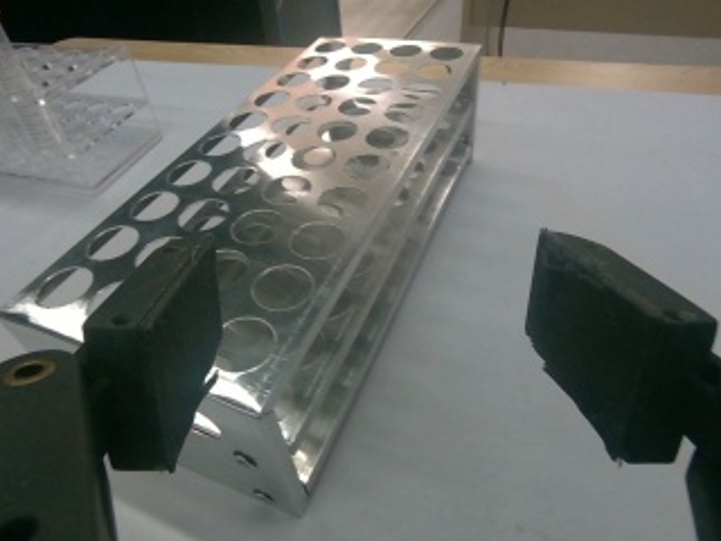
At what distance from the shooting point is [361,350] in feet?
0.661

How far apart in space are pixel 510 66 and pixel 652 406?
0.459 m

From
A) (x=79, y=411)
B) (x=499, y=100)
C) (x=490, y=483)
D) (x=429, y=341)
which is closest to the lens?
(x=79, y=411)

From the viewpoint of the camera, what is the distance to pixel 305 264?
157 millimetres

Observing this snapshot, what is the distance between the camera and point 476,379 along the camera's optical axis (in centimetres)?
21.0

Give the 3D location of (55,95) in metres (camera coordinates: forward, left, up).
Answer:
(0.288, 0.186, 0.106)

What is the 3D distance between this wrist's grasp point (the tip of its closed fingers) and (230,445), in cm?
7.3

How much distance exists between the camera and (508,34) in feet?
4.864

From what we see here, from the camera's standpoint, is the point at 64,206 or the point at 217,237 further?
the point at 64,206

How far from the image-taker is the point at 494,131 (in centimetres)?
34.8

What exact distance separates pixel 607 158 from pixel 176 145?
0.305 meters

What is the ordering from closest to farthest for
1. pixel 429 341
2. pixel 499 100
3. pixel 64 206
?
pixel 429 341, pixel 64 206, pixel 499 100

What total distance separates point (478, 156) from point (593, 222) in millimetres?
88

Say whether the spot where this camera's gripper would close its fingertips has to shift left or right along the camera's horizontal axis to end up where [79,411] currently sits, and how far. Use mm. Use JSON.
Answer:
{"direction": "left", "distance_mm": 39}

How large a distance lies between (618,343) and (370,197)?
0.115 meters

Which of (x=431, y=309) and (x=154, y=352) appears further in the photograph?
(x=431, y=309)

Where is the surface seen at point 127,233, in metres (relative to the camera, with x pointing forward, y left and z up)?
(0.179, 0.087, 0.014)

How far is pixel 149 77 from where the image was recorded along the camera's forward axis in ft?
1.556

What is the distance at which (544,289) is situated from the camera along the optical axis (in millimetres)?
100

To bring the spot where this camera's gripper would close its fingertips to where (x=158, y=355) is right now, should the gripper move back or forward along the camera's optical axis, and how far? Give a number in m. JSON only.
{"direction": "back", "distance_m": 0.041}

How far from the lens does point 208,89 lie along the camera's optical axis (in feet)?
1.449

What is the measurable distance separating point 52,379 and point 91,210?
0.972 feet

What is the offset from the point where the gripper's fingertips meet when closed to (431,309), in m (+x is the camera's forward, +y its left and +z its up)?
(0.126, -0.030, -0.013)

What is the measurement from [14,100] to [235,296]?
0.263 meters

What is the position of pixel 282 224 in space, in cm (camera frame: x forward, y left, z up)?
(17.3, 2.8, 1.6)

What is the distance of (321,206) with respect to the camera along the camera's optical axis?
17.9 centimetres

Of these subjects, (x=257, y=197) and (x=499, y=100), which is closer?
(x=257, y=197)
